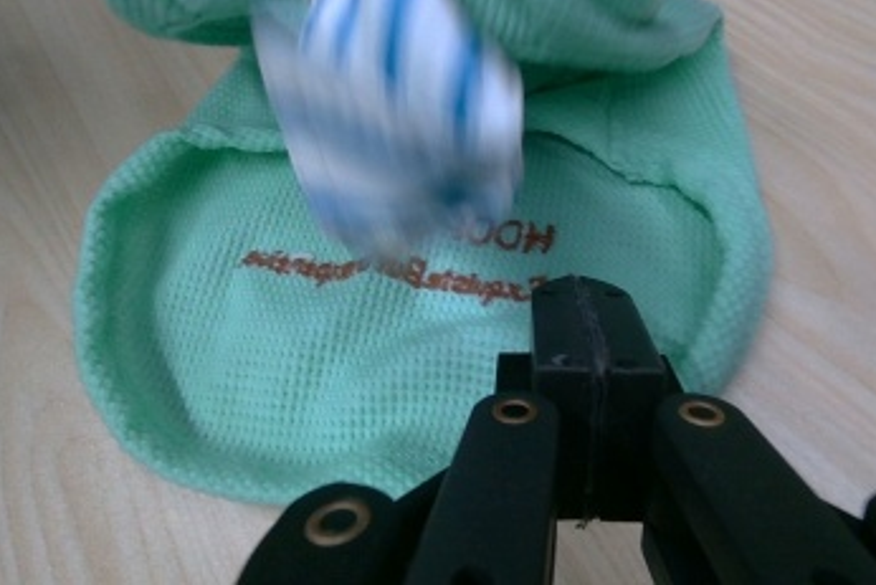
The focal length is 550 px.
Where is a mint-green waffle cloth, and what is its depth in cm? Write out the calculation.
Pixel: (287, 363)
Edges: (84, 240), (768, 240)
Span in the image = 768 - 84 = 684 px
Actual span ≈ 17.9 cm
Depth = focal length · actual span / span in the image = 550 · 17.9 / 684 = 14.4 cm
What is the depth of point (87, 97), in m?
0.196
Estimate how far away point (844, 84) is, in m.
0.161
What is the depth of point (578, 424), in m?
0.072
